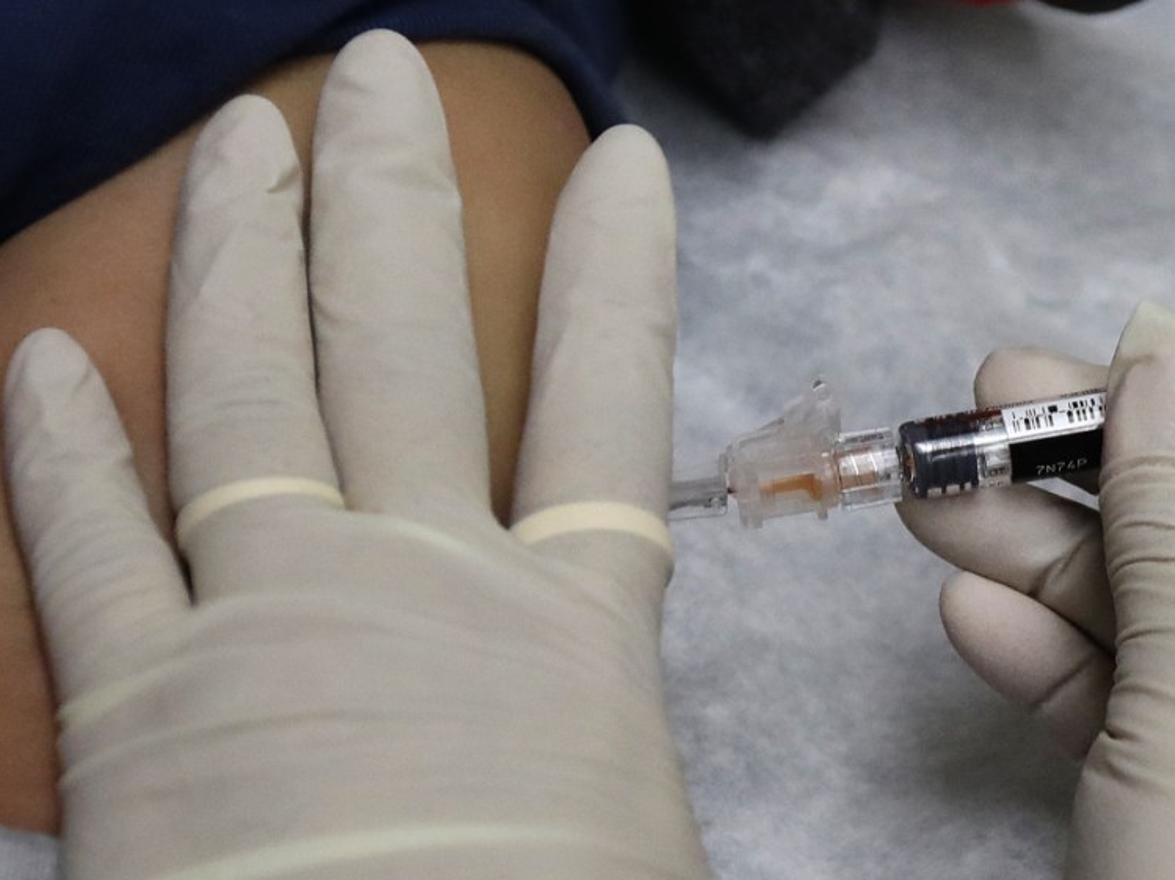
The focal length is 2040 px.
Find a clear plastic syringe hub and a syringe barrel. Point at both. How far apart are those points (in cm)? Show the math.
Clear plastic syringe hub: pixel (808, 463), depth ≈ 31.8 cm
Syringe barrel: pixel (1031, 441), depth ≈ 31.8 cm
Offset across the image ≈ 3.5 cm
Depth offset = 31.8 - 31.8 = 0.0 cm
Distance = √(offset across the image² + depth offset²) = √(3.5² + 0.0²) = 3.5 cm
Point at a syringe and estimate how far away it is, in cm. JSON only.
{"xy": [912, 452], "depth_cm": 32.0}
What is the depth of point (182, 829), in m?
0.266
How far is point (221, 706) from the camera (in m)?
0.271
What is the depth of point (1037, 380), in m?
0.338
